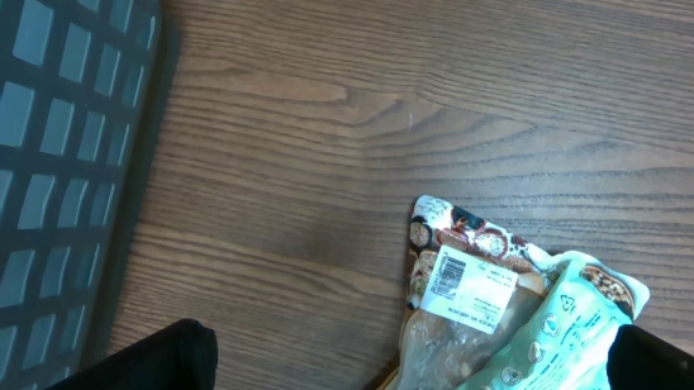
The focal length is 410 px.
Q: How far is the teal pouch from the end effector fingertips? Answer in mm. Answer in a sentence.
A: The distance from the fingertips to the teal pouch is 161 millimeters.
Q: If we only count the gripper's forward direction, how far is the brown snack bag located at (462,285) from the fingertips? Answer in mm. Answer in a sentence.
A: For the fingertips to be even with the brown snack bag, the arm must advance 124 millimeters.
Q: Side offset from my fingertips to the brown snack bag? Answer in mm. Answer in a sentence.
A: The lateral offset of the brown snack bag from the gripper fingertips is 33 millimeters right.
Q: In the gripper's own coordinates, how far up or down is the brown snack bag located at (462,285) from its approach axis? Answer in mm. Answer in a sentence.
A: For the arm to point straight at the brown snack bag located at (462,285), its up/down shift in the tool frame is 80 millimeters down.
